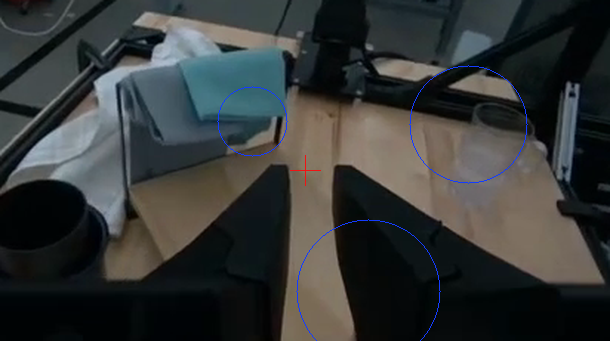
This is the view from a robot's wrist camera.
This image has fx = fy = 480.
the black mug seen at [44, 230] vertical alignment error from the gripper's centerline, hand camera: 19 centimeters down
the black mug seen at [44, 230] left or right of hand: Left
